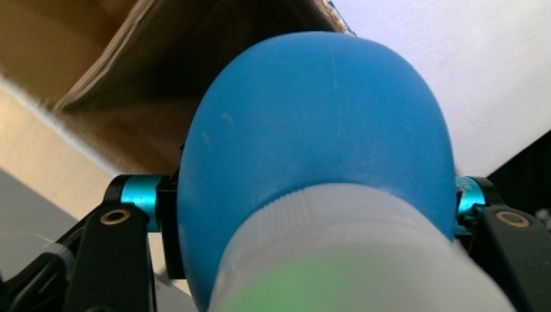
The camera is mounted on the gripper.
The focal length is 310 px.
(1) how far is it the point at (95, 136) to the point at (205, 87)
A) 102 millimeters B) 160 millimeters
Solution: B
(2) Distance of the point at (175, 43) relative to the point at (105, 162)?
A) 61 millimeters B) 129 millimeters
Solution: B
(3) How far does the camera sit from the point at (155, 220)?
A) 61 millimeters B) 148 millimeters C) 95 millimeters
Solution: C
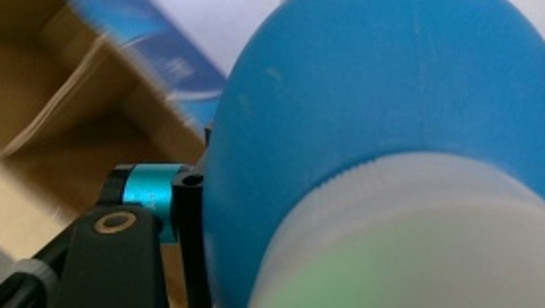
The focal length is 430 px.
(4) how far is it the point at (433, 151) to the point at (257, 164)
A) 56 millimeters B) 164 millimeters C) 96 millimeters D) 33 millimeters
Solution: D
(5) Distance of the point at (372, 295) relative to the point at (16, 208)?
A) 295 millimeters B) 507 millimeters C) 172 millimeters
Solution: B
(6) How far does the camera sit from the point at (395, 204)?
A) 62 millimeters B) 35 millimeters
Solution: A
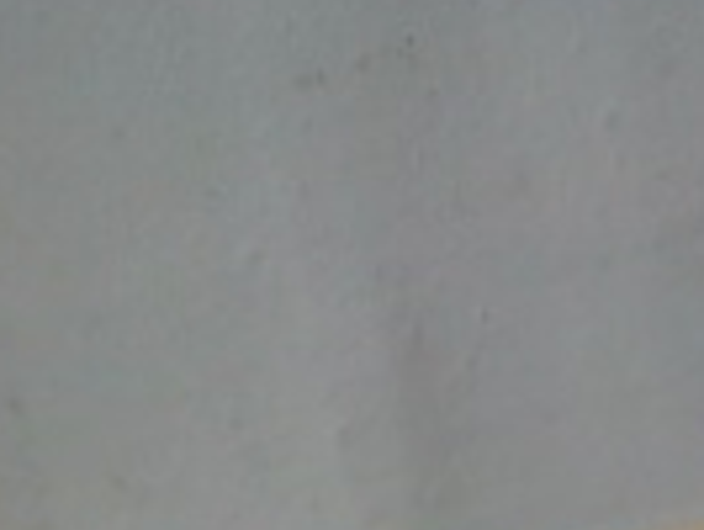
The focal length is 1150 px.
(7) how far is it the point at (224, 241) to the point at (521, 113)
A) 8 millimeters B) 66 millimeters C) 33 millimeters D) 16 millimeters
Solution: B
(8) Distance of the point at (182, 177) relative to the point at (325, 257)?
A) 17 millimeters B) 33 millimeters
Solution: B
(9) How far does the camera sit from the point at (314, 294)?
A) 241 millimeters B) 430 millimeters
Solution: A
